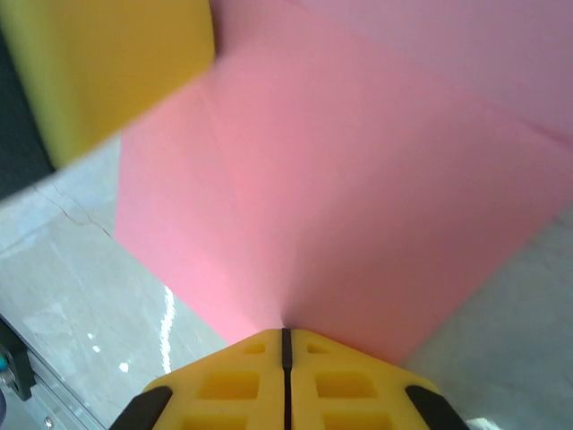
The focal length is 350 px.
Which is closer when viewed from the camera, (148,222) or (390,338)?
(390,338)

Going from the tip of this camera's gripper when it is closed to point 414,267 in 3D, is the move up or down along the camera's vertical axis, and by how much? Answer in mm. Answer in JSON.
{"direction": "up", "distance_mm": 25}

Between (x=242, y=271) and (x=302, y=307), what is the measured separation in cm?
1.9

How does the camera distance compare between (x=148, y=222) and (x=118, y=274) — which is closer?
(x=148, y=222)

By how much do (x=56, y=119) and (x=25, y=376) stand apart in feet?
1.053

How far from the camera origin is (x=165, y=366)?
14.2cm

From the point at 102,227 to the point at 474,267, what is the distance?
12.1cm

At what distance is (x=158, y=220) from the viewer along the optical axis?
0.108 m

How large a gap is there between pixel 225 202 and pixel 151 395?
45mm

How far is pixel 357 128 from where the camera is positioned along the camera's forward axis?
0.064 metres

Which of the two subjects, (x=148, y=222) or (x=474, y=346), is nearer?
(x=474, y=346)

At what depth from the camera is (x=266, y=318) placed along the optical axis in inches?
3.78

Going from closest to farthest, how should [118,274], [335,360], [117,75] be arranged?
[117,75], [335,360], [118,274]

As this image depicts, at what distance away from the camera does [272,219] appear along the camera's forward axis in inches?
3.24

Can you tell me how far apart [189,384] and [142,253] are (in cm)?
6.6

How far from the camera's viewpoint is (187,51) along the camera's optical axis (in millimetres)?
65

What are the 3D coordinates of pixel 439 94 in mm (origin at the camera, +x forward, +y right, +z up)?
(54, 24, 19)

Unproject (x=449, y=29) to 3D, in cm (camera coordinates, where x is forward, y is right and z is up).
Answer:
(5.1, 2.4, 2.7)

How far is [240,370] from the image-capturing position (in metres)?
0.070

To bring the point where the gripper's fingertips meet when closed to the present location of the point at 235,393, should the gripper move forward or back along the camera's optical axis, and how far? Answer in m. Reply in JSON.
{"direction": "back", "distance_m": 0.021}

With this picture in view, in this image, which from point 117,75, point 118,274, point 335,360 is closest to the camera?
point 117,75

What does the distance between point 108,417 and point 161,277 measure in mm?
150

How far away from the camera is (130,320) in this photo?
14.4 cm

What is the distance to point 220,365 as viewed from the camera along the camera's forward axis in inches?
2.80

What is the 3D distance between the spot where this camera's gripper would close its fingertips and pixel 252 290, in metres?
0.018

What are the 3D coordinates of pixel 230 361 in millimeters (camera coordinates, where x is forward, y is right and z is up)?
(73, -11, -30)

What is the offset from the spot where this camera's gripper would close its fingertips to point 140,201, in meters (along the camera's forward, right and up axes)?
(0.017, -0.046, 0.040)
